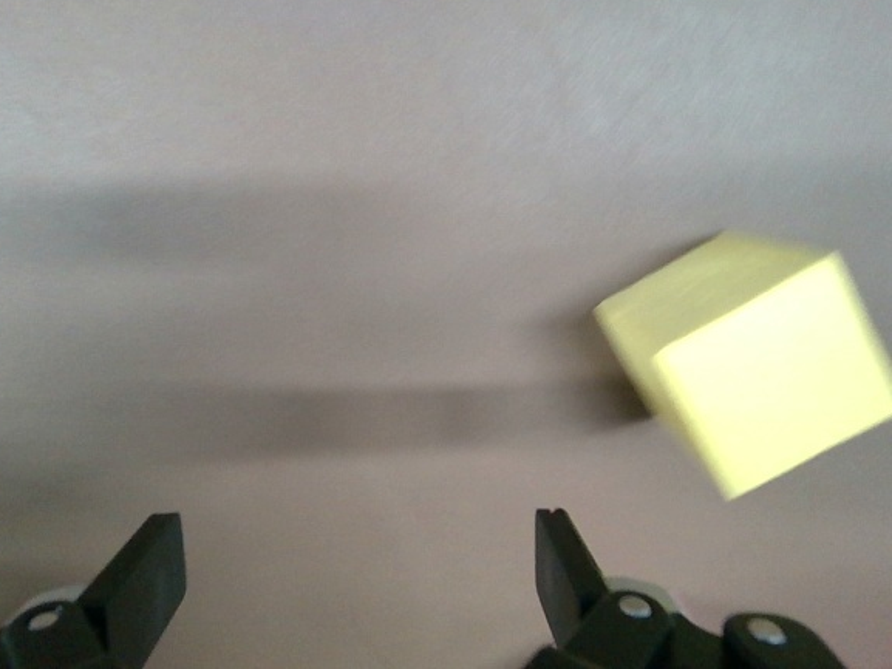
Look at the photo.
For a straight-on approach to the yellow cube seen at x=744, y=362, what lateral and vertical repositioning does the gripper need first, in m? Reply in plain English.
You point straight at the yellow cube seen at x=744, y=362 after moving 0.118 m to the right and 0.038 m up.
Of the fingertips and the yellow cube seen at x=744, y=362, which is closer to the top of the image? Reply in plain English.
The yellow cube seen at x=744, y=362 is nearer the top of the image than the fingertips.
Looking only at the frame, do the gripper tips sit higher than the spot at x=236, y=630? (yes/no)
Yes.
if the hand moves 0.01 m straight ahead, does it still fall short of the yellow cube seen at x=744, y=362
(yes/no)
yes
